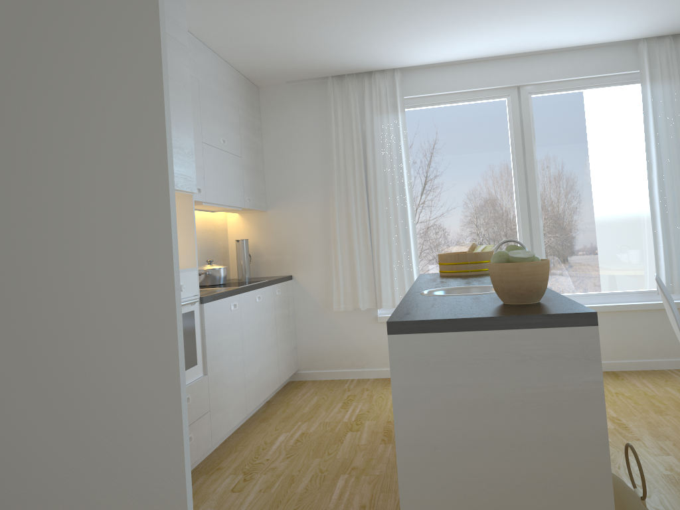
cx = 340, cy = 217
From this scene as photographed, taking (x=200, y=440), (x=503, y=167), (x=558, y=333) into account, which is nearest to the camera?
(x=558, y=333)

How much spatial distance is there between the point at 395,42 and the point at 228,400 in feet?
9.31

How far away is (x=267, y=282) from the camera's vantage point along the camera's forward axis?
4614mm

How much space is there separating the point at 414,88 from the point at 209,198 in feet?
7.11

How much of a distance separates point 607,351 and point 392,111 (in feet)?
8.90

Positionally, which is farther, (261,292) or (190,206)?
(261,292)

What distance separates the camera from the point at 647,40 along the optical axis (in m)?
4.85

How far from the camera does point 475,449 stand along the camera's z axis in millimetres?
1713

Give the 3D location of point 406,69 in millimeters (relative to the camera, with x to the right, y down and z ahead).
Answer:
(593, -1319, 5221)

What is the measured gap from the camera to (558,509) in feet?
5.47

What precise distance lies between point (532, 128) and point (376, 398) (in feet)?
8.64

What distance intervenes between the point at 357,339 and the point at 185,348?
7.62 ft

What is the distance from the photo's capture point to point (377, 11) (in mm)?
3863

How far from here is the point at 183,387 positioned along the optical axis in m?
0.94

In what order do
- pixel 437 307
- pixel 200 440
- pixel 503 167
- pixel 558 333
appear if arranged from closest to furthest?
1. pixel 558 333
2. pixel 437 307
3. pixel 200 440
4. pixel 503 167

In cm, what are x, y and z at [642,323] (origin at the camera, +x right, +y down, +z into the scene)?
(248, 86, 482)

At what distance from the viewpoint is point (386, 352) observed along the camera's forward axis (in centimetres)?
518

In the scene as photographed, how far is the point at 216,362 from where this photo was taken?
3.50 metres

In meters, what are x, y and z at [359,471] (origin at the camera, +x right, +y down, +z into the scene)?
(0.10, 1.33, 3.09)

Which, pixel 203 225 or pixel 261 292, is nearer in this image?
pixel 261 292

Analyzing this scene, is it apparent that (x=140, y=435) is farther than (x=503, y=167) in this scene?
No

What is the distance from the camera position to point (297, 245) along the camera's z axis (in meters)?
5.35

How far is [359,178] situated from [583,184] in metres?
1.92
